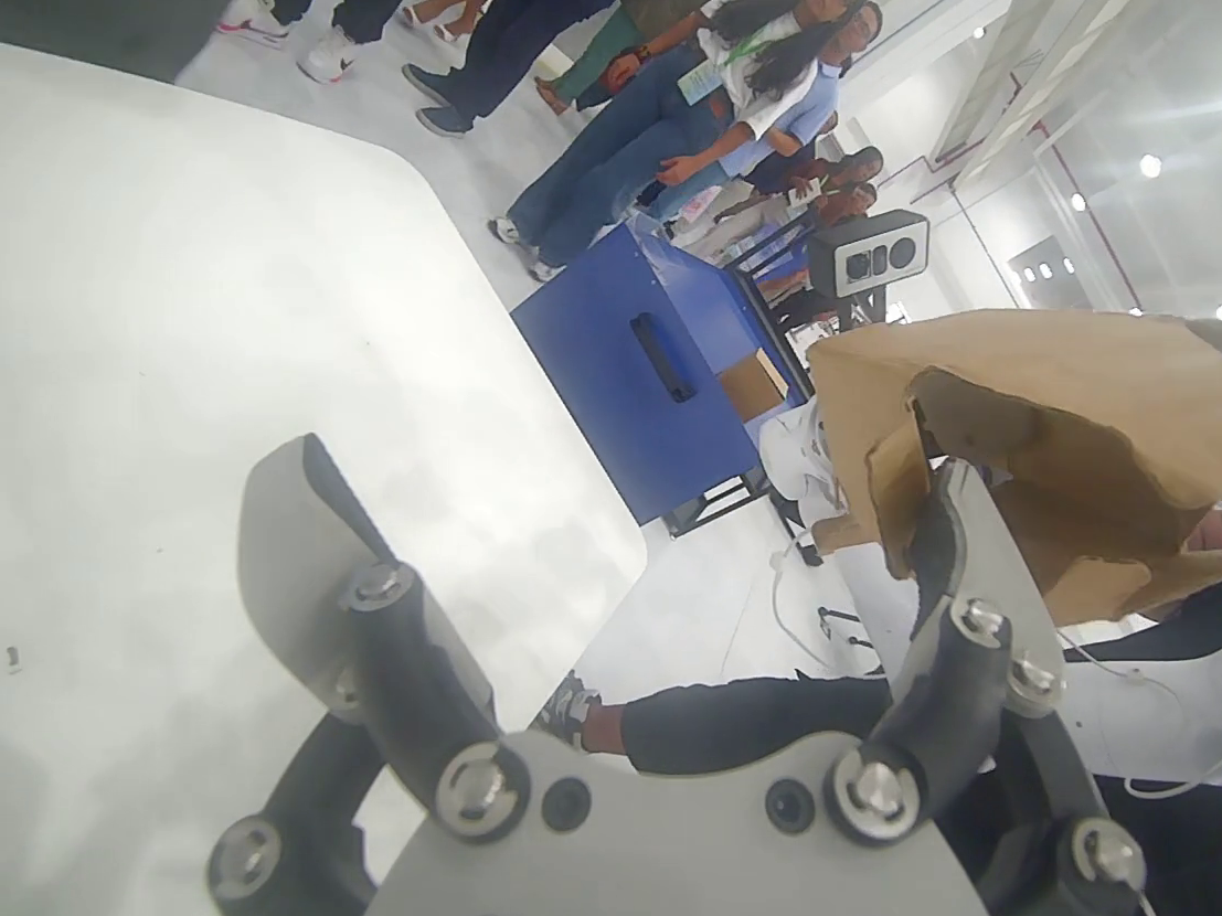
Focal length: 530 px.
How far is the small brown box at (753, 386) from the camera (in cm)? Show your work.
Physical span: about 8.4 cm
Opposite edges: (730, 400), (777, 372)
Span in the image = sqrt((777 - 730)^2 + (400 - 372)^2) = 55 px
Distance = focal length * physical span / span in the image = 530 * 8.4 / 55 = 80.9 cm
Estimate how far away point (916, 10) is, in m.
4.437
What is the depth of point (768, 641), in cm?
247.5
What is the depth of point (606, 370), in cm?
79.4
